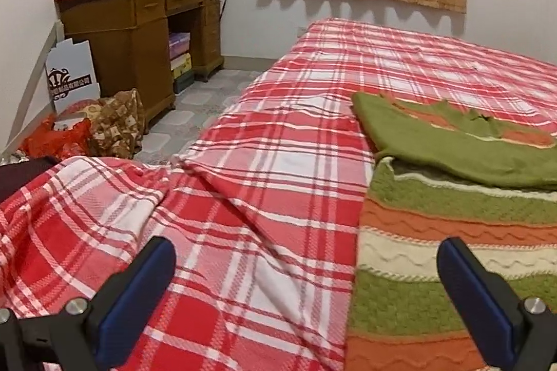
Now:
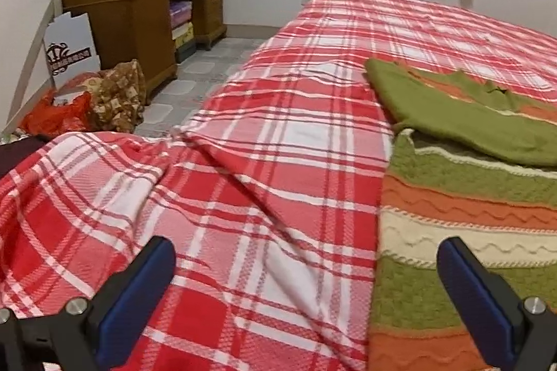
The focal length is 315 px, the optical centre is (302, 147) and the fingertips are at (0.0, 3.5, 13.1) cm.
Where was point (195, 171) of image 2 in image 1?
[192, 195]
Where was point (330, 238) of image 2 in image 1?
[313, 255]
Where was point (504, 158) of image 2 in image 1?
[483, 181]
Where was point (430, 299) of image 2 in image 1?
[404, 308]
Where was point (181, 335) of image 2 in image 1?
[178, 335]
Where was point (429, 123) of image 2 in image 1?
[409, 152]
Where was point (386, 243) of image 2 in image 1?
[363, 259]
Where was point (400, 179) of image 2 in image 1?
[379, 203]
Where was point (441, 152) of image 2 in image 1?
[419, 177]
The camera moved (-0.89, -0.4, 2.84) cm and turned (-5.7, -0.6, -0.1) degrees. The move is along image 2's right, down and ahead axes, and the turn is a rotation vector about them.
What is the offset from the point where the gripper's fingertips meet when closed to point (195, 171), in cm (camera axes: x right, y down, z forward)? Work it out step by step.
In image 1: (192, 195)
Lens distortion: small
With the camera's turn undone = (192, 195) rotated by (5.7, 0.6, 0.1) degrees = (197, 163)
Shift in y = 163 - 171 = -8 px, too small to triangulate
Depth by eye ~ 26.2 cm
Right of the camera ~ -9.3 cm
Down from the camera ~ 2.1 cm
From the fingertips = (right, down, depth) - fingertips = (-9.3, 2.1, 26.2) - (0.0, 3.5, 13.1) = (-9.3, -1.4, 13.1) cm
Would the fingertips close on that exact spot? no
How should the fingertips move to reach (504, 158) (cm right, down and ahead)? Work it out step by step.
In image 1: (483, 181)
Lens distortion: too large to triangulate
Depth by eye ~ 28.7 cm
Right of the camera ~ 21.8 cm
Down from the camera ~ 1.2 cm
From the fingertips = (right, down, depth) - fingertips = (21.8, 1.2, 28.7) - (0.0, 3.5, 13.1) = (21.8, -2.3, 15.6) cm
Would the fingertips close on that exact spot? no
